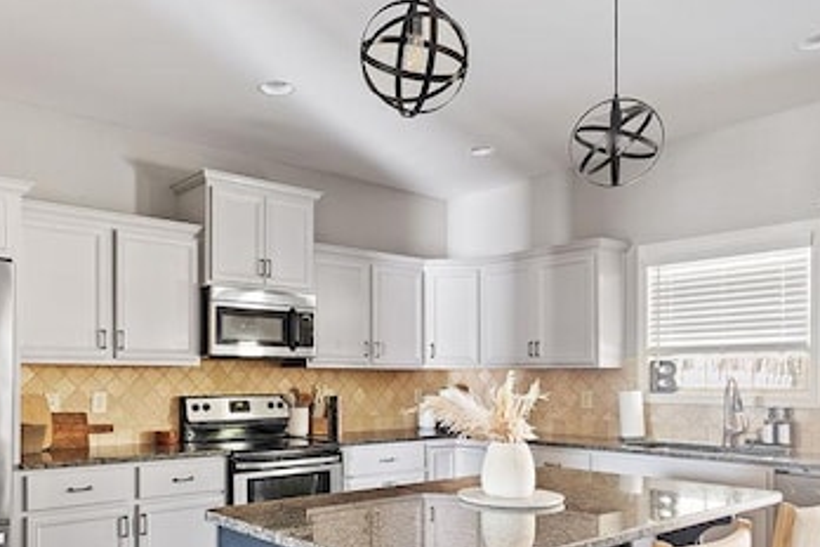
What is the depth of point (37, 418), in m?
3.954
